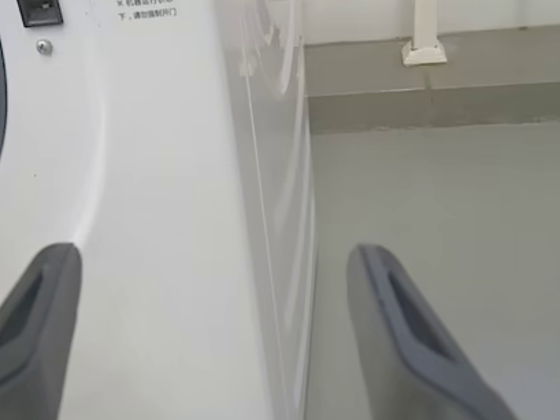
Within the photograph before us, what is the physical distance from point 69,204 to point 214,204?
9.9 cm

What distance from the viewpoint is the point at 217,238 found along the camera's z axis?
391 mm

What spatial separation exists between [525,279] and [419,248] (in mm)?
128

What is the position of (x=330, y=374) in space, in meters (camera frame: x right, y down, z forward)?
(0.052, 0.173, 0.733)

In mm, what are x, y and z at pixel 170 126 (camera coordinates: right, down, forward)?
(-58, -43, 351)

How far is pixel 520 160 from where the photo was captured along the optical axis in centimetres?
105.0

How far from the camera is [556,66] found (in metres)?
1.140

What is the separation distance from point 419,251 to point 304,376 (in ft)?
0.943

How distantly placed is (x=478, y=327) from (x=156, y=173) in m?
0.513

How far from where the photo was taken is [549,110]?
3.694 ft

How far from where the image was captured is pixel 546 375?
71.0cm

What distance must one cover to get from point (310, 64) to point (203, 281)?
866 millimetres

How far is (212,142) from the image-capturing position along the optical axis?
0.354 m

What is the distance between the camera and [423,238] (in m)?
0.908

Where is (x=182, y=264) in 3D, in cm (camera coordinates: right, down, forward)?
(-5.8, 3.4, 40.5)

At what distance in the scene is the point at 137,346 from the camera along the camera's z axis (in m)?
0.448

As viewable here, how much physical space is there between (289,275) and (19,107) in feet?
0.888

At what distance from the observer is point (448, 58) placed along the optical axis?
47.47 inches
